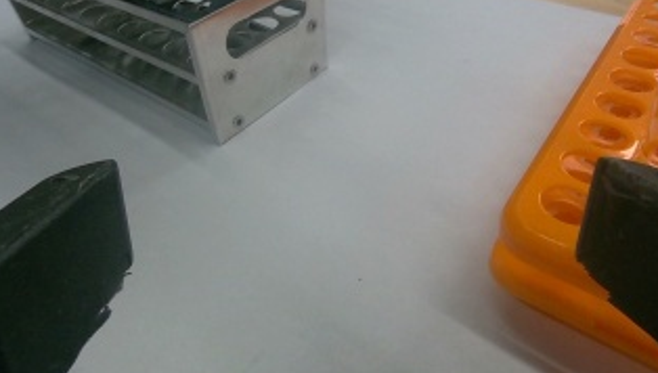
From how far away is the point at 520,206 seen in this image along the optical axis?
15.6cm

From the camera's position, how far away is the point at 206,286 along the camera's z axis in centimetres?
19.6

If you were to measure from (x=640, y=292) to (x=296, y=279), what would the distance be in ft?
0.46

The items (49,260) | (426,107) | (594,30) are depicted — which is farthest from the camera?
(594,30)

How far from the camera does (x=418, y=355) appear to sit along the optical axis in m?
0.17

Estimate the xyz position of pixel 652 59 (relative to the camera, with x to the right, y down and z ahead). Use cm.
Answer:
(15.4, -6.0, 21.7)

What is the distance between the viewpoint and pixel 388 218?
8.60 inches

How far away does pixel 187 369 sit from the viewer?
170 millimetres

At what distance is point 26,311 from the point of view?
0.06 m

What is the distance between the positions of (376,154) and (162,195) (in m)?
0.12

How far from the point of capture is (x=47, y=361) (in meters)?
0.06

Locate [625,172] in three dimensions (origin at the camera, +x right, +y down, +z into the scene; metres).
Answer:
(0.048, -0.002, 0.075)

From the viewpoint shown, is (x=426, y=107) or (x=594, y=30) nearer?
(x=426, y=107)

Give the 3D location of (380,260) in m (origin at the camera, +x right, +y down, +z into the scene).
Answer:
(0.022, 0.033, 0.201)

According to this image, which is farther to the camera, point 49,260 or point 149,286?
point 149,286

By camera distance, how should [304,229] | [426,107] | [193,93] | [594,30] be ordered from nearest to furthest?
[304,229], [193,93], [426,107], [594,30]

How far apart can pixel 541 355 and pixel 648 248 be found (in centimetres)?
11.4

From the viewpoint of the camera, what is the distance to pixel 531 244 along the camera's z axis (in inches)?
5.89

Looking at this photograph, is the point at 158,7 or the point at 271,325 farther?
the point at 158,7

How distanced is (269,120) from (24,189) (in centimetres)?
14.1

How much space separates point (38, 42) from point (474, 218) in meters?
0.37

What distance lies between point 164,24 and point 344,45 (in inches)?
5.92

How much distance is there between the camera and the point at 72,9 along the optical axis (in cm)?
29.0
